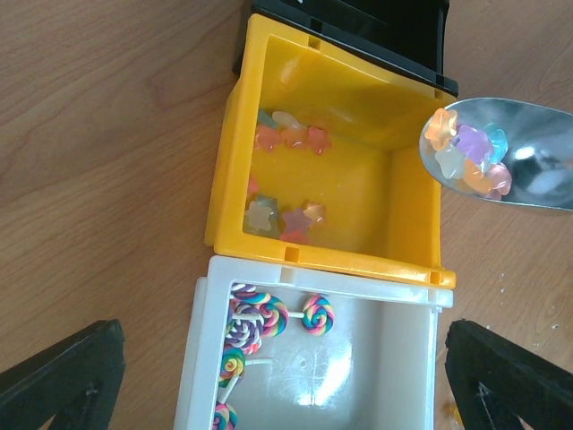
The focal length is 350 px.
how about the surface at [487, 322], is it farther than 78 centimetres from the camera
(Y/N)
N

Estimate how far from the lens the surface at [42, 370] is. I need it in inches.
It's 2.6 inches away.

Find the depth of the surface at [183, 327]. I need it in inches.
Around 8.3 inches.

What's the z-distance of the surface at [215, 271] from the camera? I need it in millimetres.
About 146 millimetres from the camera.

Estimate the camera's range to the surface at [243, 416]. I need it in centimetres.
It's 21.6 centimetres away.

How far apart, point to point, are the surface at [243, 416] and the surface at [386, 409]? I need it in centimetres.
Somewhere around 10.6 centimetres.

